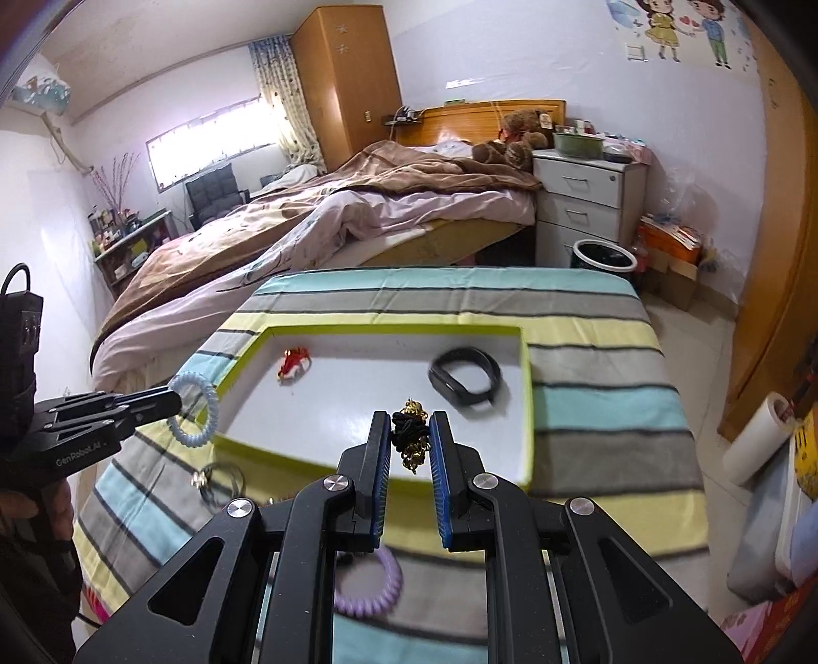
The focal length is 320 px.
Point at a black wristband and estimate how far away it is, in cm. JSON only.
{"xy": [441, 379], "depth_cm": 25.5}
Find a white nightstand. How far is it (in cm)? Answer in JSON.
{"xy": [589, 196], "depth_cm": 94.5}
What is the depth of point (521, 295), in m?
0.36
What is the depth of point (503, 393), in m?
0.25
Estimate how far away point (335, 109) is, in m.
1.91
